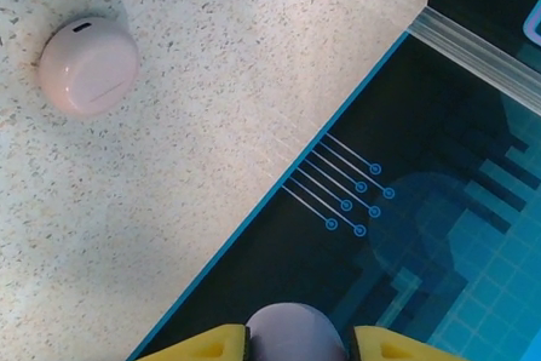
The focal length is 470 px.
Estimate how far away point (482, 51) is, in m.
0.750
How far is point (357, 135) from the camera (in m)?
0.748
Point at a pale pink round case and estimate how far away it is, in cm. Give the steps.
Location: (88, 66)
Edges: (51, 102), (123, 29)
Apparent size = √((123 - 51)² + (102 - 29)²) = 103 px
Real size ≈ 4.7 cm
Distance from the camera = focal length · real size / apparent size = 470 · 4.7 / 103 = 21.4 cm
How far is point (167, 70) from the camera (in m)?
0.294
